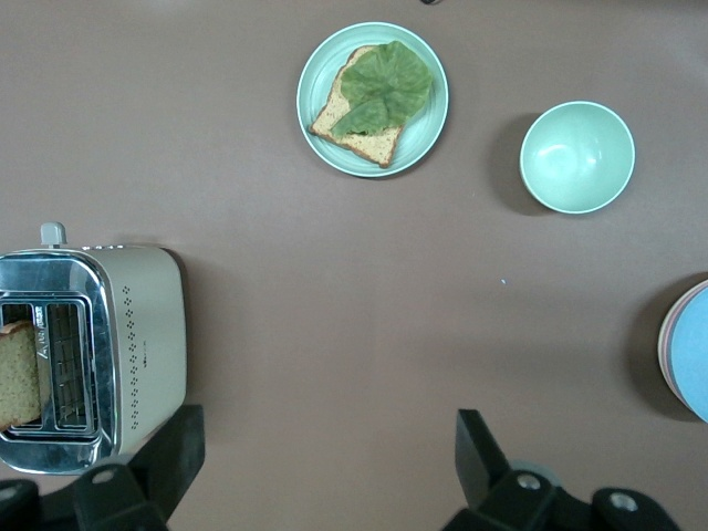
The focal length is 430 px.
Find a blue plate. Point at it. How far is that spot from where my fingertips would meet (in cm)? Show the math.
Where the fingertips would meet: pixel (330, 432), depth ≈ 16.4 cm
Blue plate: pixel (422, 132), depth ≈ 57.1 cm
Forward = object depth − fingertip depth = 57.1 − 16.4 = 40.7 cm
Right of the fingertips ≈ 9.6 cm
Down from the fingertips ≈ -24.6 cm
Straight-line distance = √(forward² + right² + down²) = √(40.7² + 9.6² + (-24.6)²) = 48.5 cm
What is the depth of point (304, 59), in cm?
58.5
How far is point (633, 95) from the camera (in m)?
0.555
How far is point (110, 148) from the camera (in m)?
0.616
